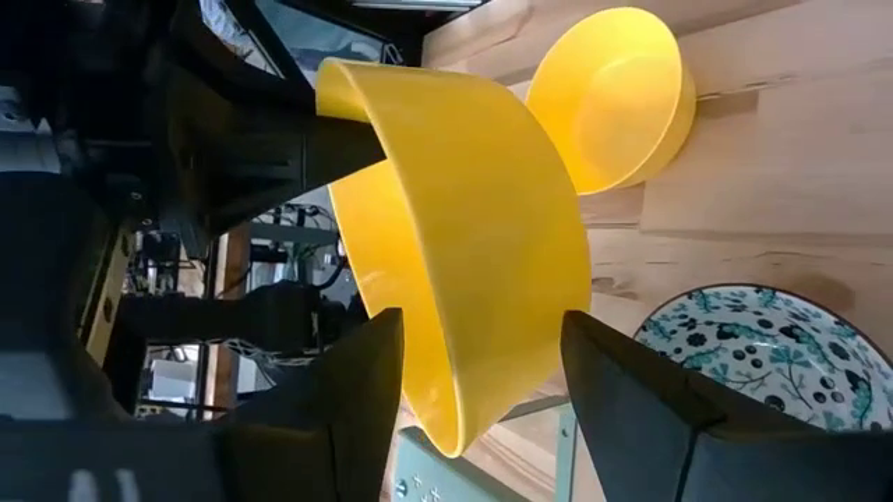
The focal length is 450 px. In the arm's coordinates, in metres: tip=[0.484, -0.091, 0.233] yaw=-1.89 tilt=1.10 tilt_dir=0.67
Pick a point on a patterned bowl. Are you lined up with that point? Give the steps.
Patterned bowl: at (761, 347)
Where the gripper would land if it went straight down: (501, 333)
Gap right in the image ≈ -0.033 m, ignoring height (the point only appears right of the landing spot because of the viewpoint)
Gap up in the image ≈ -0.009 m
Image right, in the arm's axes = (cos(yaw), sin(yaw)) = (cos(-1.89), sin(-1.89)) = (-0.314, -0.949)
Image up, in the arm's axes = (-sin(yaw), cos(yaw)) = (0.949, -0.314)
Move = gap right × image right + gap up × image up = -0.033 × (-0.314, -0.949) + (-0.009) × (0.949, -0.314) = (0.002, 0.034) m
Target = tip + move = (0.484, -0.091) + (0.002, 0.034) = (0.486, -0.057) m
Length of the move = √(0.002² + 0.034²) = 0.034 m
Lined up (within 0.02 m)? 0.034 ≥ 0.02, so no
